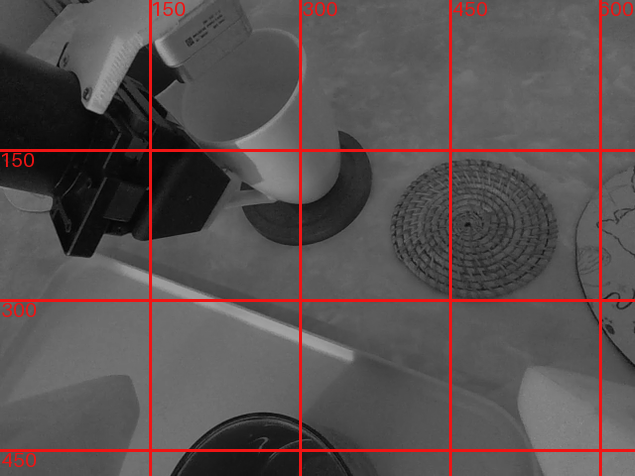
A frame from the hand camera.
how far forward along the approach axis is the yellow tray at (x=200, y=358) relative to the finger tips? Moving straight along its axis, the tool tip reaches the level of the yellow tray at (x=200, y=358) after 0.144 meters.
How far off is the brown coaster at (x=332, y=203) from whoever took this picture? Looking through the camera, the brown coaster at (x=332, y=203) is about 0.297 meters away.
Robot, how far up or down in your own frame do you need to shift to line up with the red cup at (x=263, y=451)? Looking through the wrist camera, the vertical separation between the gripper's forward line and the red cup at (x=263, y=451) is 0.126 meters down.
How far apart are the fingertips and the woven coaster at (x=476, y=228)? The distance separating the woven coaster at (x=476, y=228) from the fingertips is 0.205 meters.
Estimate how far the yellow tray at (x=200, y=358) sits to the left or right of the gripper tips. The side-to-side move that centers the gripper on the yellow tray at (x=200, y=358) is 0.088 meters to the left.
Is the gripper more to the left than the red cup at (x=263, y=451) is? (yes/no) No
